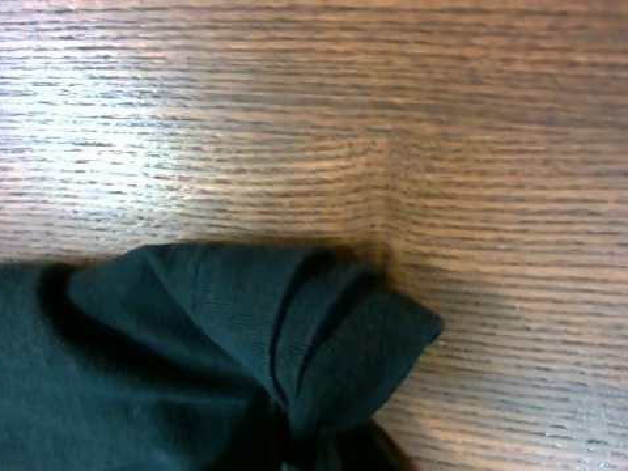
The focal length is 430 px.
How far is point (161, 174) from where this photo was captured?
3.84 inches

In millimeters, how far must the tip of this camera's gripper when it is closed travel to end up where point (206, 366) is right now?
26

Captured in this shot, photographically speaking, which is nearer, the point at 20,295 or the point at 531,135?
the point at 531,135

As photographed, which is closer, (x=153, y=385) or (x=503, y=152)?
(x=503, y=152)

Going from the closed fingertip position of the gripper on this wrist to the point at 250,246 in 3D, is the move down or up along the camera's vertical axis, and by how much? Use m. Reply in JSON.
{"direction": "up", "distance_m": 0.032}

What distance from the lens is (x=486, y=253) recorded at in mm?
87

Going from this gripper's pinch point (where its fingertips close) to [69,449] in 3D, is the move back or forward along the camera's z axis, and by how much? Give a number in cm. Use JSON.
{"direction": "forward", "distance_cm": 2.2}

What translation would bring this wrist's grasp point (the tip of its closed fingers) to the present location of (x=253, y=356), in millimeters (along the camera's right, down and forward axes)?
(-12, -9, -6)

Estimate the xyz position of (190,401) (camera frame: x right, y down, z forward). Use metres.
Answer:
(-0.031, 0.041, 0.104)

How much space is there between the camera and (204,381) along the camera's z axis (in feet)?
0.338

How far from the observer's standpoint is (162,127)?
0.313ft

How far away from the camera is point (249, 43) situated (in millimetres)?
88

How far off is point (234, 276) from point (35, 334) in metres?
0.056

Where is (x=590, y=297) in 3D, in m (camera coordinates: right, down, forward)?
(0.055, 0.012, 0.085)

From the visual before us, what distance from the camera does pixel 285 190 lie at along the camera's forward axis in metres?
0.092

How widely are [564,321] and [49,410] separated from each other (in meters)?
0.129

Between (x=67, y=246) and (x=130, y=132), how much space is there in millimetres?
34

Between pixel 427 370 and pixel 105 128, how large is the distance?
0.092 metres

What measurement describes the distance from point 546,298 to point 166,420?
93mm

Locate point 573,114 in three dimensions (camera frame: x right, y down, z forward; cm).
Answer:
(4.9, -2.3, 7.9)

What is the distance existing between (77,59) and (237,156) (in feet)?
0.144

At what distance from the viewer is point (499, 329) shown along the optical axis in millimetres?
89

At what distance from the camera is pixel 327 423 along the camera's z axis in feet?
0.252

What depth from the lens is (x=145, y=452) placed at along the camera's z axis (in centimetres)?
11.0
